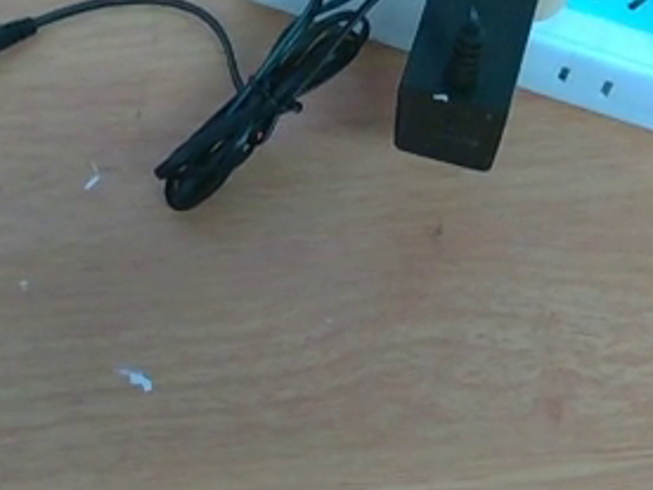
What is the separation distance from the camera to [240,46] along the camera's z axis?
0.944 feet

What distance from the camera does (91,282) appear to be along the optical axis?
0.842ft

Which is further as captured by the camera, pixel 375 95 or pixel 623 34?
pixel 375 95

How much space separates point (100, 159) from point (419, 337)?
0.106 meters

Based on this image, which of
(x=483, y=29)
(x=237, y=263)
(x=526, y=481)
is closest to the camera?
(x=483, y=29)

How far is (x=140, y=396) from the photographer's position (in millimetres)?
245

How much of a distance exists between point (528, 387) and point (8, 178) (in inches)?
6.23

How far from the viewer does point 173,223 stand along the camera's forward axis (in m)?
0.264

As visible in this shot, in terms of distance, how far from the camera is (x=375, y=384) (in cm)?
24.7

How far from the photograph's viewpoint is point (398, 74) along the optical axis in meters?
0.285

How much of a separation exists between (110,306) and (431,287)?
0.291 feet

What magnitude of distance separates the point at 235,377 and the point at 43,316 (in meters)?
0.055

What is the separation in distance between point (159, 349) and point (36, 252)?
0.046 m

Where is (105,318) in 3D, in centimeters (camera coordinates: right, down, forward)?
(-6.0, 2.0, 25.3)

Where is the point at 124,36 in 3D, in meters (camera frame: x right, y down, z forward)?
(-0.063, -0.065, 0.288)

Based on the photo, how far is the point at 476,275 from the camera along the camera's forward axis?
0.853ft

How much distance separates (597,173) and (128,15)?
0.153 metres

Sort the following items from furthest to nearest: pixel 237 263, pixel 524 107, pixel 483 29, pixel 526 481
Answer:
pixel 524 107 > pixel 237 263 > pixel 526 481 > pixel 483 29

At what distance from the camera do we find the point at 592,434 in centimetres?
24.4

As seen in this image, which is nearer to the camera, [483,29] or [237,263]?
[483,29]

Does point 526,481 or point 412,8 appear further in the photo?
point 412,8

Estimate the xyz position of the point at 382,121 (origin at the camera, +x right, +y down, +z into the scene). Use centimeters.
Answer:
(1.7, -3.7, 27.9)

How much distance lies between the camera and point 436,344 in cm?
25.2
